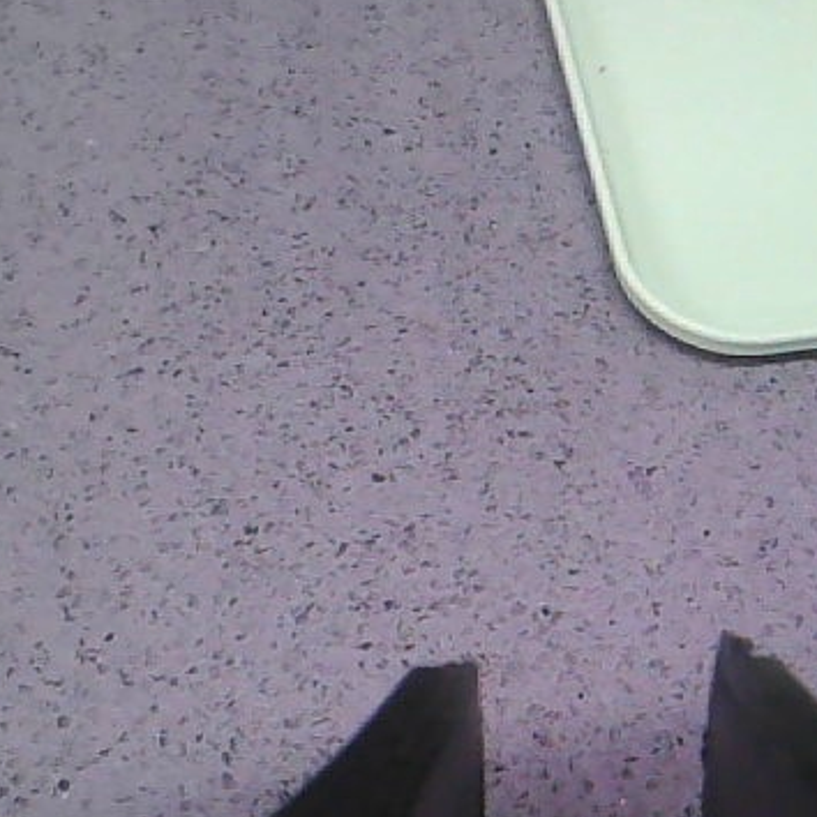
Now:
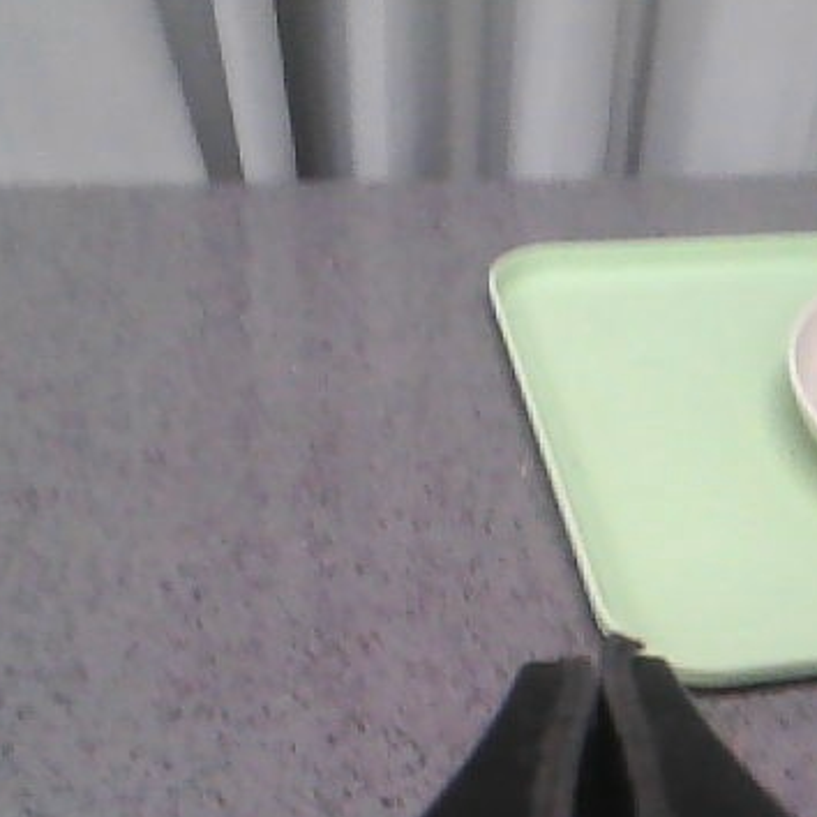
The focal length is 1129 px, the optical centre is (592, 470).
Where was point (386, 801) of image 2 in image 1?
[377, 476]
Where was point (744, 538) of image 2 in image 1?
[795, 169]
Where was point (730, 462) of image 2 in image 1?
[786, 69]
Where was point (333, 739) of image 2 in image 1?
[316, 406]
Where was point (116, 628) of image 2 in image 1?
[67, 267]
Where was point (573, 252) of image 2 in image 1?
out of view
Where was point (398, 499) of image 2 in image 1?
[386, 112]
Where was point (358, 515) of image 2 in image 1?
[340, 132]
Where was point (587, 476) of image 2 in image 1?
[612, 85]
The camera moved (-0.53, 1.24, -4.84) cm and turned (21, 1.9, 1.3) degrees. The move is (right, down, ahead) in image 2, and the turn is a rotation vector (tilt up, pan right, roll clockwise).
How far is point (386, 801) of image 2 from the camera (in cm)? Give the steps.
In image 1: (377, 476)
Lens distortion: small
With the camera's turn undone = (377, 476) rotated by (-21, -1.9, -1.3) degrees = (325, 918)
Disparity in y = 918 - 801 = 117 px
Pixels from centre = 918 - 470 = 448 px
Depth = (focal length * move down - pixels from centre * move ahead) / disparity = (1129 * 1.24 - 448 * (-4.84)) / 117 = (1399.96 - (-2168.32)) / 117 = 3568.28 / 117 = 30.5 cm
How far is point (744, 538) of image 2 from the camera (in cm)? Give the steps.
In image 1: (795, 169)
Lens distortion: small
With the camera's turn undone = (795, 169) rotated by (-21, -1.9, -1.3) degrees = (749, 587)
Disparity in y = 587 - 538 = 49 px
Pixels from centre = 587 - 470 = 117 px
Depth = (focal length * move down - pixels from centre * move ahead) / disparity = (1129 * 1.24 - 117 * (-4.84)) / 49 = (1399.96 - (-566.28)) / 49 = 1966.24 / 49 = 40.1 cm
